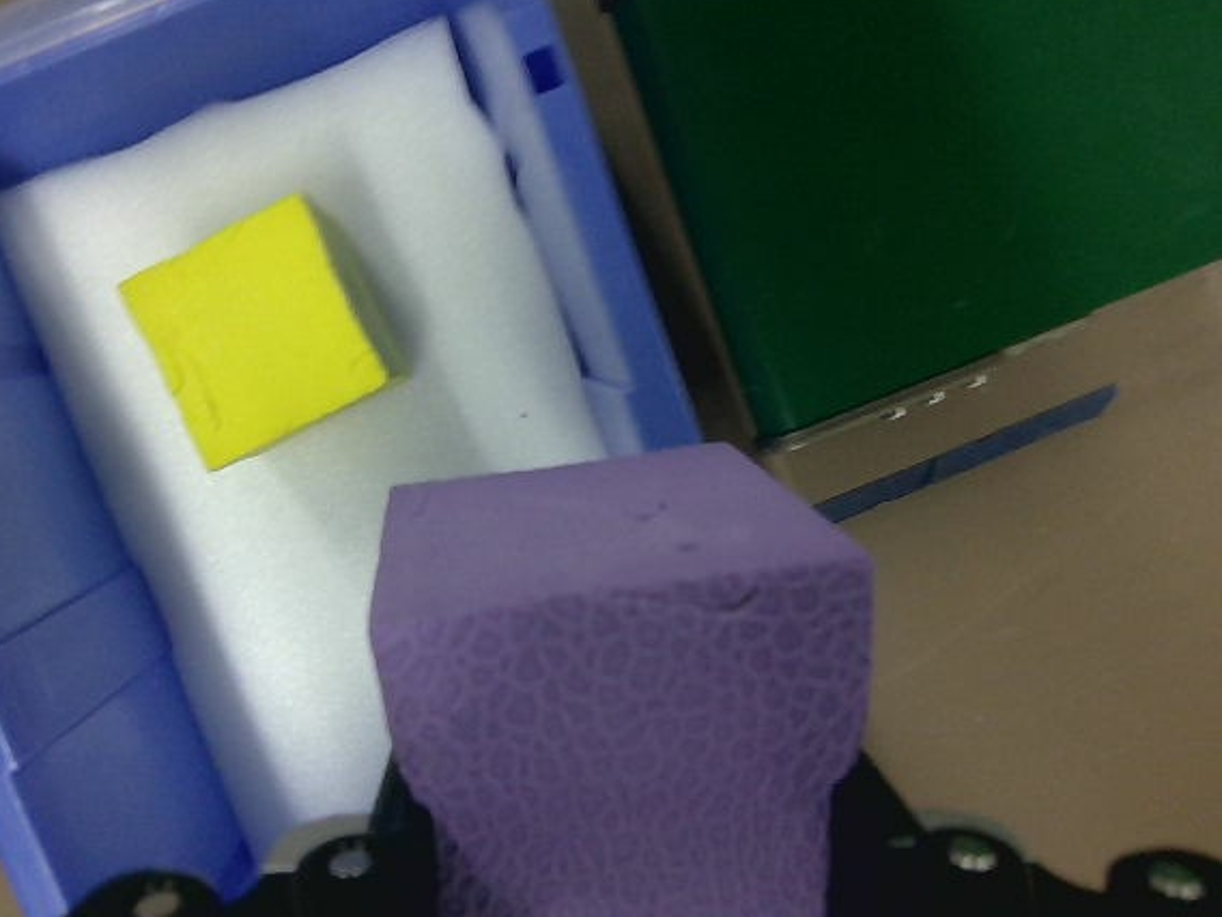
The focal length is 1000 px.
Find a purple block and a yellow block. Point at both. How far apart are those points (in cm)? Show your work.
Purple block: pixel (622, 646), depth ≈ 11.4 cm
Yellow block: pixel (248, 323), depth ≈ 28.8 cm
Difference in the image plane ≈ 10.7 cm
Depth difference = 28.8 − 11.4 = 17.4 cm
Distance = √(difference in the image plane² + depth difference²) = √(10.7² + 17.4²) = 20.4 cm
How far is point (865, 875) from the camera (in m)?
0.108
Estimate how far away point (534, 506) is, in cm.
13.8
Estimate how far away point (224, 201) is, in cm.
34.1
